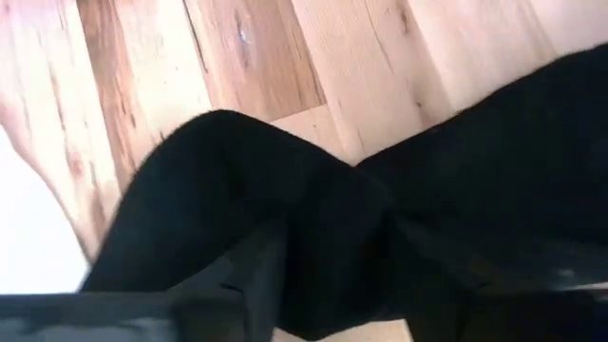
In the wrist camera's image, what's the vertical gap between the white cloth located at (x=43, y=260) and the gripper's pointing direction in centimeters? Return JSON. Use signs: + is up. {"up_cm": -0.6}
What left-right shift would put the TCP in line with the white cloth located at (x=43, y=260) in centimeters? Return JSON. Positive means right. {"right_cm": -9.7}
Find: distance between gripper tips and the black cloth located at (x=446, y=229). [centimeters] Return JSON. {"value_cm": 3.5}
